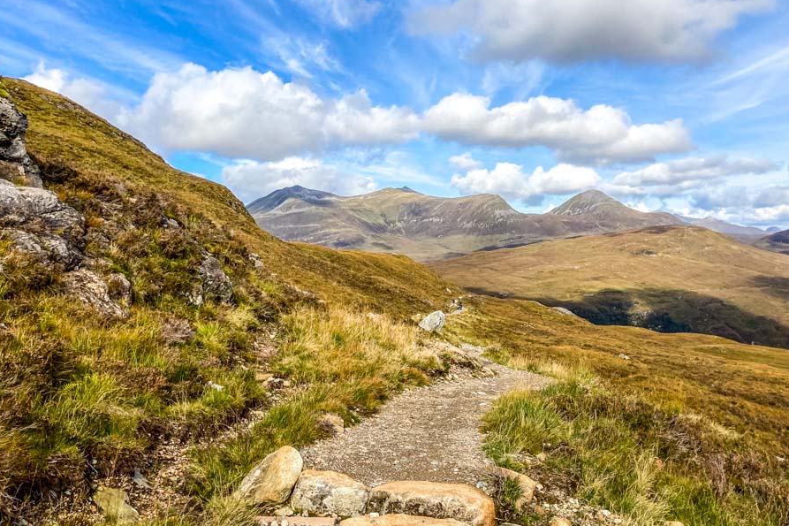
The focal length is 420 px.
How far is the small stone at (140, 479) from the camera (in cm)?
550.0
